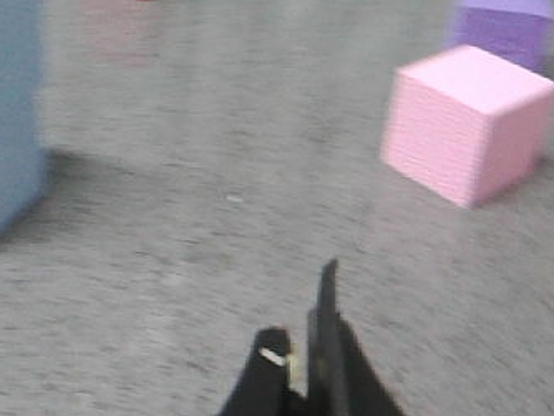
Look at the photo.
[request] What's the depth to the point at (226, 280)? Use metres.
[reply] 0.373 metres
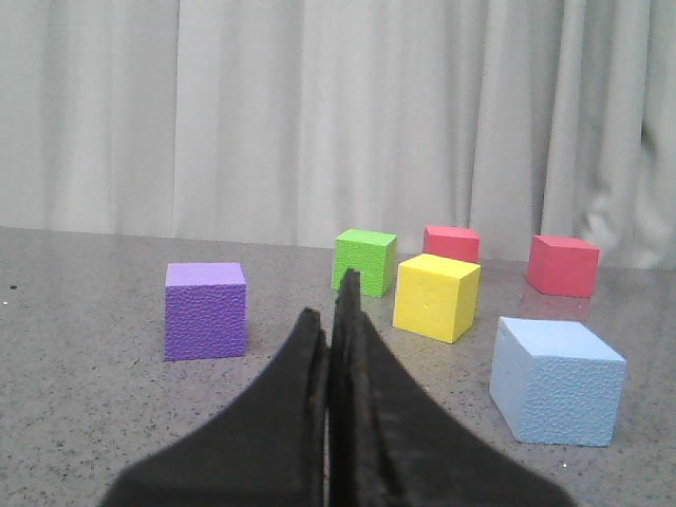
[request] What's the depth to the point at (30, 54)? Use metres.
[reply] 0.736 metres
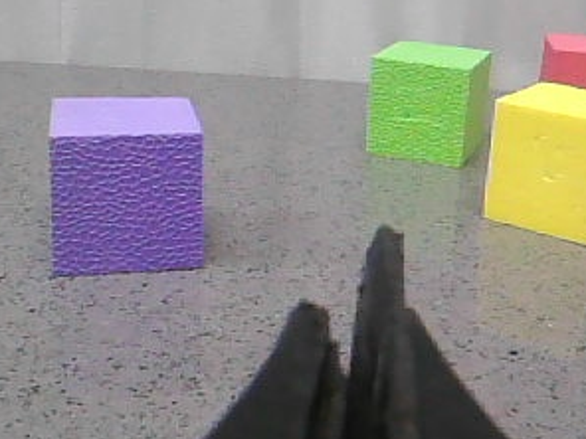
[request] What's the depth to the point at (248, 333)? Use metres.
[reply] 0.365 metres
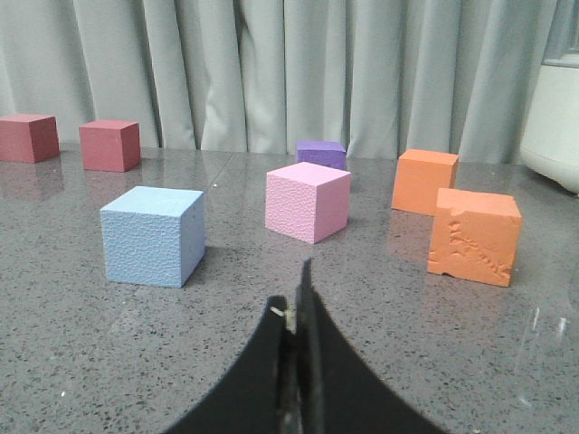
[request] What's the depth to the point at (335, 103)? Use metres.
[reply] 0.741 metres
